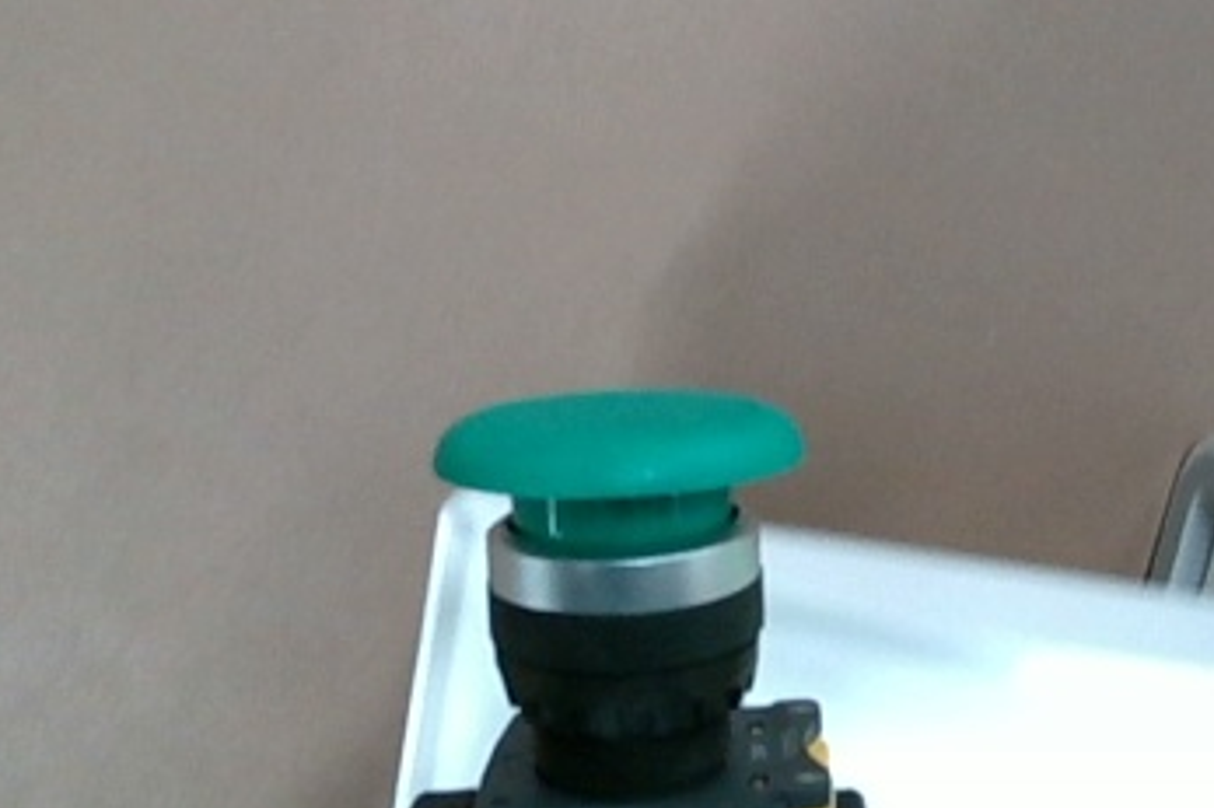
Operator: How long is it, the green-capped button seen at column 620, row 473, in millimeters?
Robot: 35 mm
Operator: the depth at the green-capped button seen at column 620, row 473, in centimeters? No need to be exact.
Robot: 13 cm
